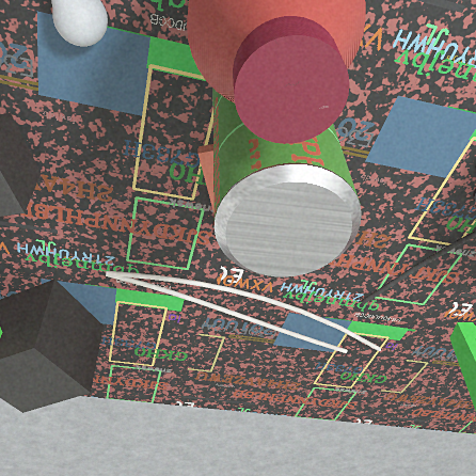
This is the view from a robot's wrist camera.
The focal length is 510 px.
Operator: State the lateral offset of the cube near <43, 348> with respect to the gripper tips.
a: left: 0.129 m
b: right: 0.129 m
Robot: a
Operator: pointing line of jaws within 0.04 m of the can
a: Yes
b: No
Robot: a
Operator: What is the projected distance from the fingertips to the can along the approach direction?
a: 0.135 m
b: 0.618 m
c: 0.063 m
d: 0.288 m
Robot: c
